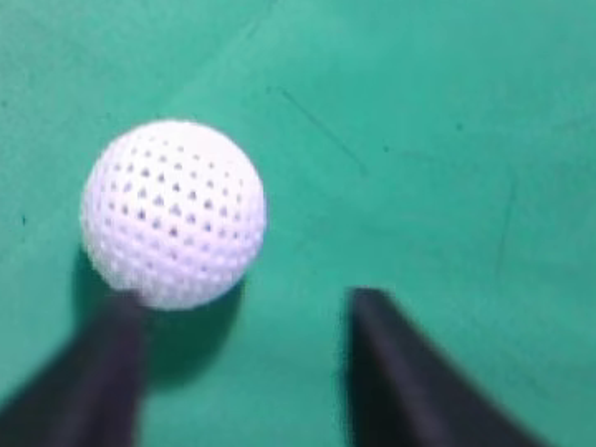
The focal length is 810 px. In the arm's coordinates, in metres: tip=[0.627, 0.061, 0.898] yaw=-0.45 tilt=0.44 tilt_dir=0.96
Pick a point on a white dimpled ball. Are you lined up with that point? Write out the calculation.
White dimpled ball: at (173, 197)
Going straight down, the gripper lands at: (223, 289)
Gap right in the image ≈ -0.012 m
Gap up in the image ≈ 0.022 m
Image right, in the arm's axes = (cos(yaw), sin(yaw)) = (cos(-0.45), sin(-0.45)) = (0.900, -0.435)
Image up, in the arm's axes = (-sin(yaw), cos(yaw)) = (0.435, 0.900)
Move = gap right · image right + gap up · image up = -0.012 · (0.900, -0.435) + 0.022 · (0.435, 0.900) = (-0.001, 0.025) m
New position = tip + move = (0.627, 0.061) + (-0.001, 0.025) = (0.626, 0.086) m
Length of the move = √((-0.001)² + 0.025²) = 0.025 m
Lined up (within 0.02 m)? 0.025 ≥ 0.02, so no
